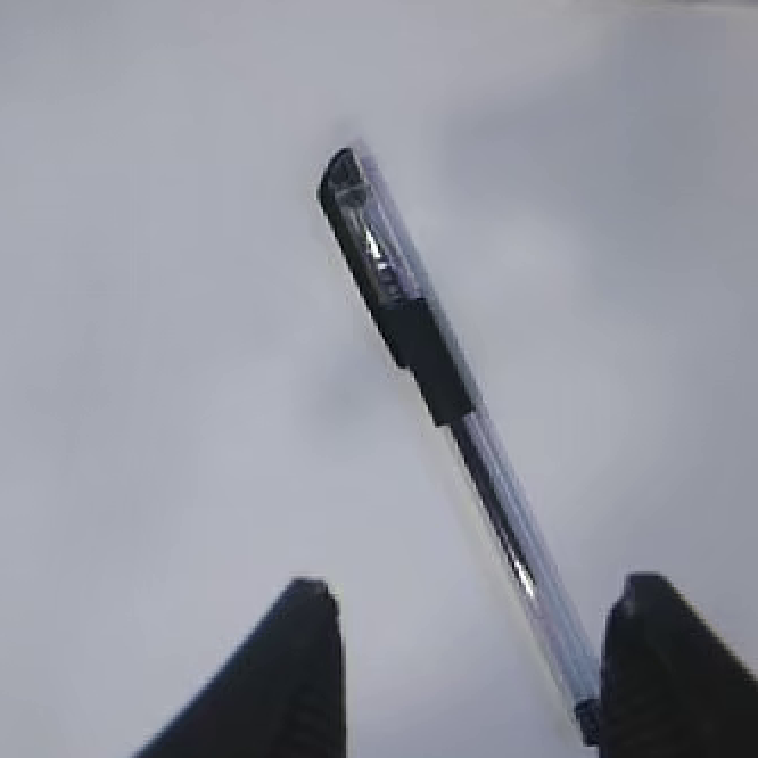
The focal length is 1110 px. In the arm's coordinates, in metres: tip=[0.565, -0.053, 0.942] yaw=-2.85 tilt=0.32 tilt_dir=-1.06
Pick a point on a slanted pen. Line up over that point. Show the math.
Slanted pen: at (454, 408)
Where the gripper would land: (497, 414)
Gap right in the image ≈ -0.011 m
Gap up in the image ≈ 0.002 m
Image right, in the arm's axes = (cos(yaw), sin(yaw)) = (cos(-2.85), sin(-2.85)) = (-0.958, -0.287)
Image up, in the arm's axes = (-sin(yaw), cos(yaw)) = (0.287, -0.958)
Move = gap right × image right + gap up × image up = -0.011 × (-0.958, -0.287) + 0.002 × (0.287, -0.958) = (0.011, 0.001) m
Goal = tip + move = (0.565, -0.053) + (0.011, 0.001) = (0.576, -0.052) m
Length of the move = √(0.011² + 0.001²) = 0.011 m
Lined up to begin with (within 0.02 m)? 0.011 < 0.02, so yes
